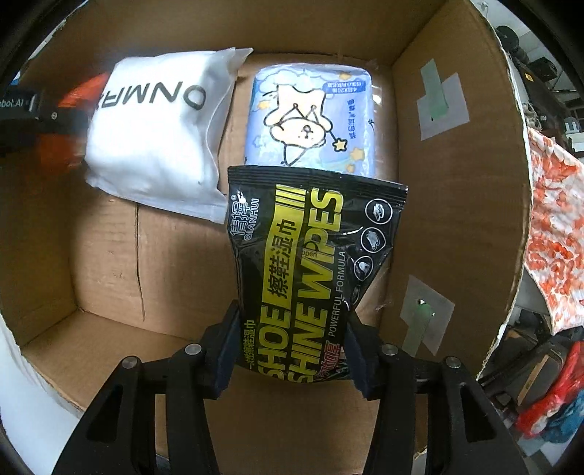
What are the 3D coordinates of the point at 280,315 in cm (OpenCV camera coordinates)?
(-0.4, 3.0, 9.7)

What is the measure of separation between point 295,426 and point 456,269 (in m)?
0.116

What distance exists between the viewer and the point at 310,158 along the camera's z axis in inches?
4.27

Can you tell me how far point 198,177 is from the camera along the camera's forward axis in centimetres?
10.8

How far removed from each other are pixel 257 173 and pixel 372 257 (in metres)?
0.064

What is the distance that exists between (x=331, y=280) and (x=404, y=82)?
14.1 centimetres

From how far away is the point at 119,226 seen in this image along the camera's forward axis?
151 mm

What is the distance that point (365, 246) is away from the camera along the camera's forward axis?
9.2 cm

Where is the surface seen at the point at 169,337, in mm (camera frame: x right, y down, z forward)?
(-104, 77, 165)

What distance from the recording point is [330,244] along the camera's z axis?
94mm

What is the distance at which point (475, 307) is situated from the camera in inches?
2.60

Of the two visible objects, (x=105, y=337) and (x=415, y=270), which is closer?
(x=415, y=270)

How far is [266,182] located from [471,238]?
95 mm

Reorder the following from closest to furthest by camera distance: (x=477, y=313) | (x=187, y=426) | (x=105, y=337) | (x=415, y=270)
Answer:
(x=187, y=426), (x=477, y=313), (x=415, y=270), (x=105, y=337)

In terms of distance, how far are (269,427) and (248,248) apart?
9.9 cm

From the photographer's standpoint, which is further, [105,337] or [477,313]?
[105,337]

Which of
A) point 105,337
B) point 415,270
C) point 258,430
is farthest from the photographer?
point 105,337

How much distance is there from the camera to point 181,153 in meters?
0.098

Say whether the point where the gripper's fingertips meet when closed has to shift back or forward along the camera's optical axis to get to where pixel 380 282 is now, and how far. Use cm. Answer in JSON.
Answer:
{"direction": "forward", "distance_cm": 2.1}

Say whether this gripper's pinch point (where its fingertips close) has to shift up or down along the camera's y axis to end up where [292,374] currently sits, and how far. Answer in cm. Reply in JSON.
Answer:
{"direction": "down", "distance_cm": 2.7}

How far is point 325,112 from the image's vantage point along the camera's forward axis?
10.3 cm

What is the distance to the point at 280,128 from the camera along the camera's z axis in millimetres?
105

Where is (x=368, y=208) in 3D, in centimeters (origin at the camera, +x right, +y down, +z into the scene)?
(3.4, -1.7, 9.1)

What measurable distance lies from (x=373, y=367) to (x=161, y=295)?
0.538 feet

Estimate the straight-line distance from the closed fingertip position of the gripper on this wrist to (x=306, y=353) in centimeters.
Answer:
3.5

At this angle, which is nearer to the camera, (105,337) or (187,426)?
(187,426)

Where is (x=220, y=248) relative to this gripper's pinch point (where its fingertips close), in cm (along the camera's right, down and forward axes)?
(-5.0, -3.6, 2.5)
